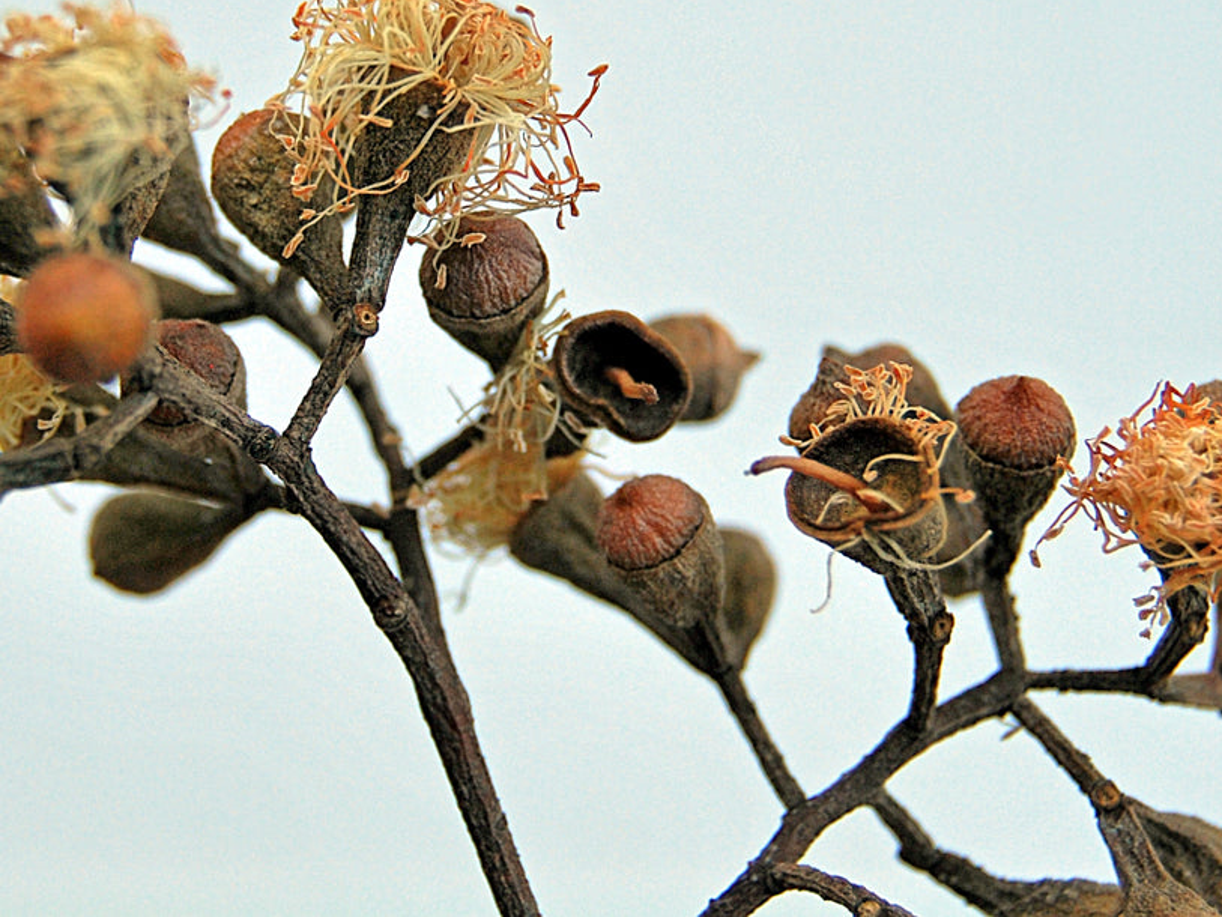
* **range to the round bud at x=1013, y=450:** 0.151 m
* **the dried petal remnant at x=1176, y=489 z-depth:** 0.148 m
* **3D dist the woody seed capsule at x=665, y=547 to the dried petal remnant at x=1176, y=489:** 0.032 m
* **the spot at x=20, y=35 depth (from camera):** 0.130 m
